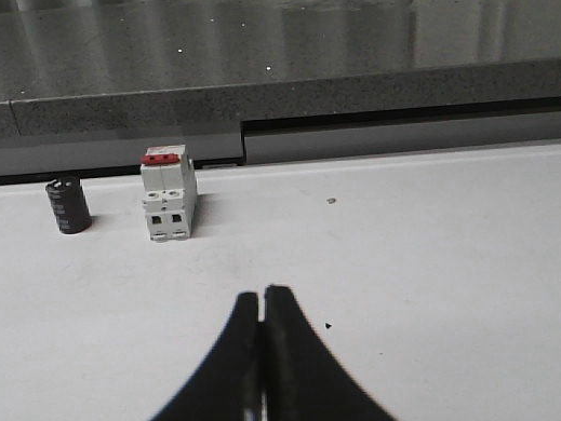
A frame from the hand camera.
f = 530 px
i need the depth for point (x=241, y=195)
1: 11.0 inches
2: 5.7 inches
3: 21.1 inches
3: 21.1 inches
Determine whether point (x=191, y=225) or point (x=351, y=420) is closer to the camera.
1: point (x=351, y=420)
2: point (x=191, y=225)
1: point (x=351, y=420)
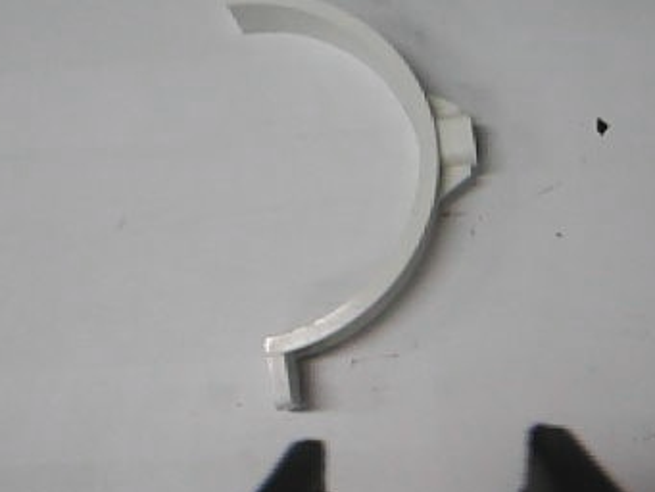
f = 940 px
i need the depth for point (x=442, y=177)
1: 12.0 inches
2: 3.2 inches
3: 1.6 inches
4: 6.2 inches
1: 12.0 inches
